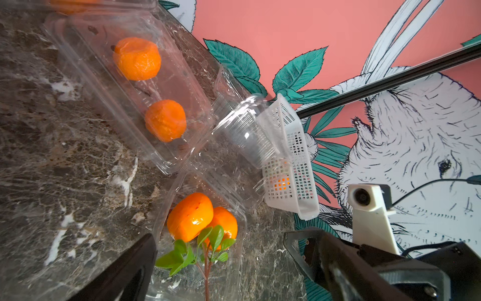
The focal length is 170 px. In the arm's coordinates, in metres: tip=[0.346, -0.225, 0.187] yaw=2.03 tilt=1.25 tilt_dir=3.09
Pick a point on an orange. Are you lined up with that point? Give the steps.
Orange: at (137, 60)
Where the gripper would land if lowered vertically: (104, 243)
Error right in the picture ≈ -0.046 m, after correcting for the viewing angle (in raw pixels, the point is right of the landing spot)
Error up in the picture ≈ 0.187 m
Picture right, in the arm's axes = (cos(yaw), sin(yaw)) = (cos(2.03), sin(2.03)) = (-0.443, 0.896)
Picture up, in the arm's axes = (-sin(yaw), cos(yaw)) = (-0.896, -0.443)
Move = error right · picture right + error up · picture up = -0.046 · (-0.443, 0.896) + 0.187 · (-0.896, -0.443) = (-0.147, -0.124) m
New position = tip + move = (0.346, -0.225) + (-0.147, -0.124) = (0.199, -0.349) m
Length of the move = √((-0.147)² + (-0.124)²) = 0.192 m
Lined up (within 0.02 m)? 0.192 ≥ 0.02, so no
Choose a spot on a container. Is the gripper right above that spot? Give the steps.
Container: at (86, 34)
Where the gripper would land if lowered vertically: (104, 243)
Error right in the picture ≈ -0.094 m
Error up in the picture ≈ 0.217 m
Picture right, in the arm's axes = (cos(yaw), sin(yaw)) = (cos(2.03), sin(2.03)) = (-0.443, 0.896)
Picture up, in the arm's axes = (-sin(yaw), cos(yaw)) = (-0.896, -0.443)
Move = error right · picture right + error up · picture up = -0.094 · (-0.443, 0.896) + 0.217 · (-0.896, -0.443) = (-0.153, -0.180) m
New position = tip + move = (0.346, -0.225) + (-0.153, -0.180) = (0.193, -0.405) m
Length of the move = √((-0.153)² + (-0.180)²) = 0.236 m
Lined up (within 0.02 m)? 0.236 ≥ 0.02, so no
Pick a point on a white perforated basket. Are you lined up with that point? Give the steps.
White perforated basket: at (289, 184)
Where the gripper would land if lowered vertically: (104, 243)
Error right in the picture ≈ 0.344 m
Error up in the picture ≈ 0.127 m
Picture right, in the arm's axes = (cos(yaw), sin(yaw)) = (cos(2.03), sin(2.03)) = (-0.443, 0.896)
Picture up, in the arm's axes = (-sin(yaw), cos(yaw)) = (-0.896, -0.443)
Move = error right · picture right + error up · picture up = 0.344 · (-0.443, 0.896) + 0.127 · (-0.896, -0.443) = (-0.266, 0.252) m
New position = tip + move = (0.346, -0.225) + (-0.266, 0.252) = (0.080, 0.027) m
Length of the move = √((-0.266)² + 0.252²) = 0.366 m
Lined up (within 0.02 m)? 0.366 ≥ 0.02, so no
